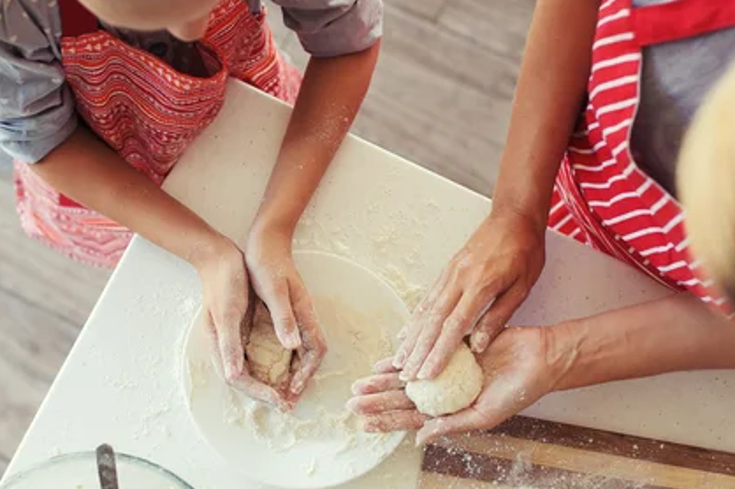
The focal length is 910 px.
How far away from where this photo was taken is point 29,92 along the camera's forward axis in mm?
895

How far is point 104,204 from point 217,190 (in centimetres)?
13

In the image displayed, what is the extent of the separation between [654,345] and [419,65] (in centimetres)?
103

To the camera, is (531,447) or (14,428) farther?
(14,428)

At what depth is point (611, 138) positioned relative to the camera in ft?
3.19

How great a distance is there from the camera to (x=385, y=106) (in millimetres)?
1861

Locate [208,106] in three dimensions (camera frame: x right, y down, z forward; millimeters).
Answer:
(-179, -155, 1018)

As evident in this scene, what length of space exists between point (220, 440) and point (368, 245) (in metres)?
0.28

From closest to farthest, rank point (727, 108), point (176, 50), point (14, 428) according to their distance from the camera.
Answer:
point (727, 108) → point (176, 50) → point (14, 428)

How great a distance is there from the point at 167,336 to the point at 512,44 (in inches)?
45.5

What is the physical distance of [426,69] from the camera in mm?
1885

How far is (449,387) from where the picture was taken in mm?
983

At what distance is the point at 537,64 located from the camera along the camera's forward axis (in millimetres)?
1068

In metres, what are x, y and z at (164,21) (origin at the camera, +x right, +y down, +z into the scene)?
(-0.17, -0.18, 0.75)

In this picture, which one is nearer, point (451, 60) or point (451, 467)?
point (451, 467)

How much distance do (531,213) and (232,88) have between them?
0.38 m

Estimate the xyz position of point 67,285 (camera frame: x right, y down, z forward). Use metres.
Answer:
(-0.59, 0.08, 1.78)

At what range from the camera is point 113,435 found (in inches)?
39.2

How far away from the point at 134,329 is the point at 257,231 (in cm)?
18

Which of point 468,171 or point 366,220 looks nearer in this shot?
point 366,220

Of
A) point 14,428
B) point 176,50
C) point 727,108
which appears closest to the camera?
point 727,108

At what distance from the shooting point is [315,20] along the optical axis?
3.44 feet

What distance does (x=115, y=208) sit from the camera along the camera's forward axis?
1031mm
